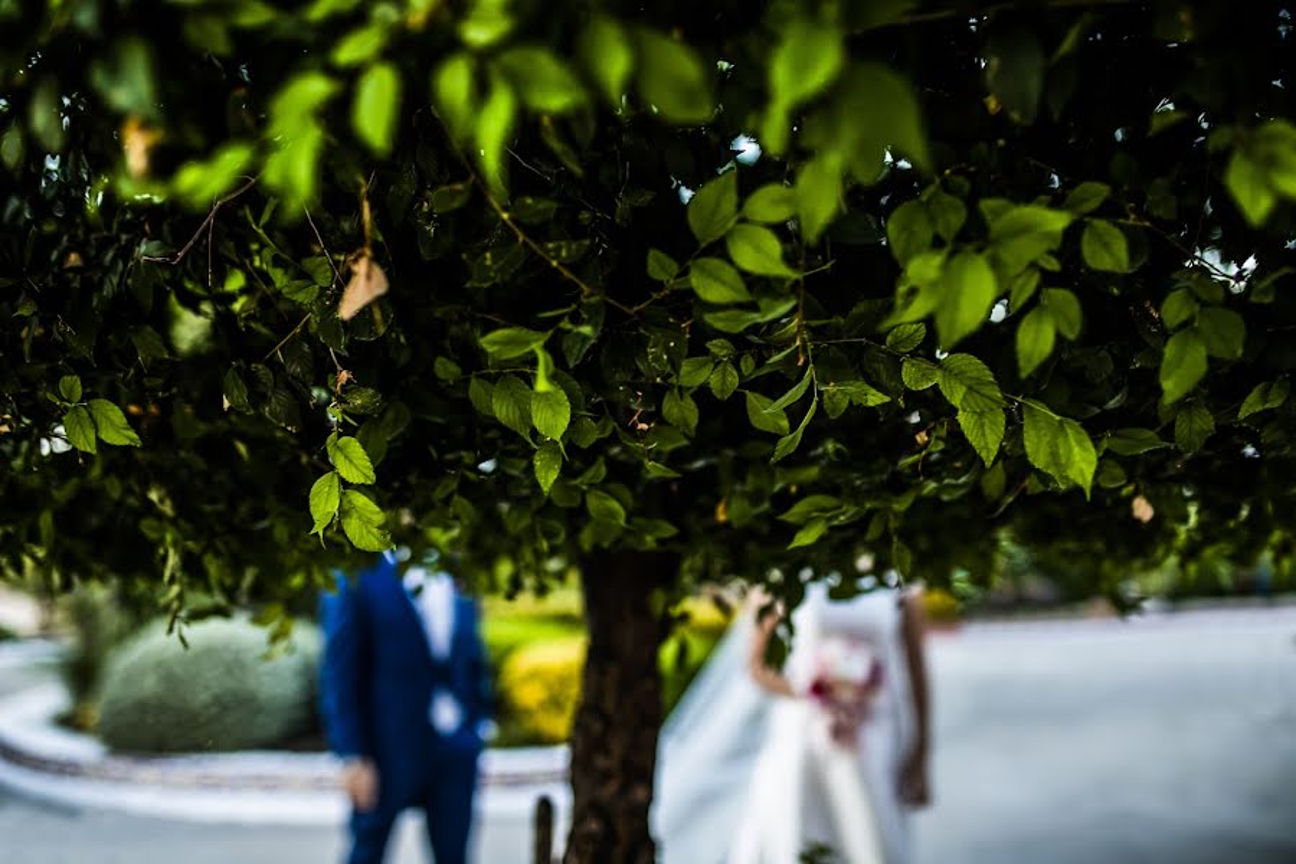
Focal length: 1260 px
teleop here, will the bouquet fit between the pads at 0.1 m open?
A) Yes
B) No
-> B)
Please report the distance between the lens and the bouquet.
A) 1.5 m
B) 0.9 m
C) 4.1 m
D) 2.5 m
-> C)
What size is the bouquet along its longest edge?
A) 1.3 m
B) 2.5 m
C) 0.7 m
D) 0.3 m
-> D)
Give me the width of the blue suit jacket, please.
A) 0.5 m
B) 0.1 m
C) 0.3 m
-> A)
